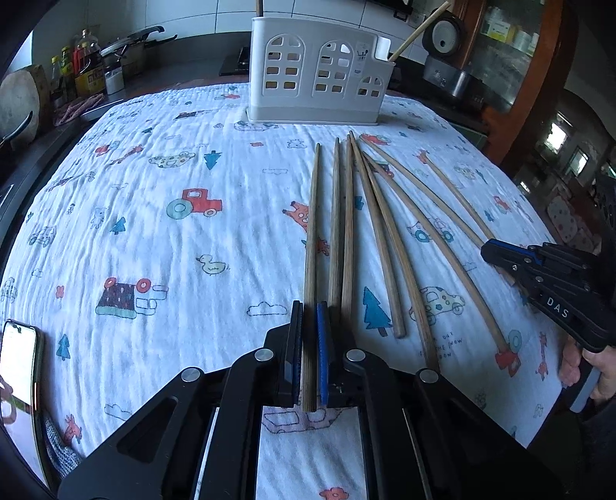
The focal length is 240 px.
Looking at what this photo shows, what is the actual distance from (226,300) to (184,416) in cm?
8.6

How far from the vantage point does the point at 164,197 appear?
16.6 centimetres

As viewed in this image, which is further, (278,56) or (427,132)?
(427,132)

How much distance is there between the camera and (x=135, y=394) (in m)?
0.08

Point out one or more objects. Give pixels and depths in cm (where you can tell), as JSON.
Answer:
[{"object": "white perforated utensil holder", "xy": [320, 73], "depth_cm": 22.9}, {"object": "phone", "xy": [17, 365]}, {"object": "white cartoon-print cloth", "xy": [154, 239], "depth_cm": 14.1}]

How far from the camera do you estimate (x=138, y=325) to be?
0.10m

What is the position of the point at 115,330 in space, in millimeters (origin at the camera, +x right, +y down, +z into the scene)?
(-116, 49, 99)

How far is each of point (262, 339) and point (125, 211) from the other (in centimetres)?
15.4

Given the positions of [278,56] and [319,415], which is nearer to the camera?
[319,415]

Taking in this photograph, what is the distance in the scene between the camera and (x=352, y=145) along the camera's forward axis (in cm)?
24.5

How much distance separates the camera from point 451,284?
0.512ft

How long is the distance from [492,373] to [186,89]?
2.020 feet

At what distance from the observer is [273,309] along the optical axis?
5.05 inches

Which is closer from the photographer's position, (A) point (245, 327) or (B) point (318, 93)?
(A) point (245, 327)

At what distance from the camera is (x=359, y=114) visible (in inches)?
11.52

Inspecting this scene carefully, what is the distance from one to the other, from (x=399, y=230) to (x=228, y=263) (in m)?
0.13

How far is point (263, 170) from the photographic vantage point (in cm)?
20.1

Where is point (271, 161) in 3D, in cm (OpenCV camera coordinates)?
(-3.7, -8.2, 21.1)
